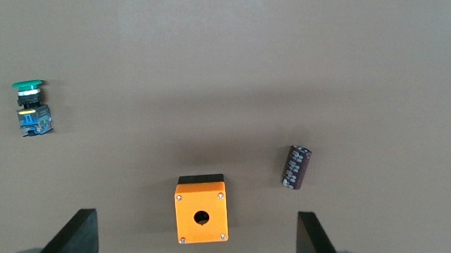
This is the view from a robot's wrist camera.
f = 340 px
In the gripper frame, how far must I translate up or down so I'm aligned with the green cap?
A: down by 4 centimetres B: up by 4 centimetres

B

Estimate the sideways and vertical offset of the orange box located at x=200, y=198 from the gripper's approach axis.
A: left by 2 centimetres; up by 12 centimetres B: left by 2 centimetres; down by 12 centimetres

B

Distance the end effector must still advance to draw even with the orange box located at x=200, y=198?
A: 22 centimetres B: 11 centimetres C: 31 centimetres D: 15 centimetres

C

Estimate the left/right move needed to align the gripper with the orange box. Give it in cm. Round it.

Left by 2 centimetres

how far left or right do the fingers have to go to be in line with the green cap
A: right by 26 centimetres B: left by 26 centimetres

B

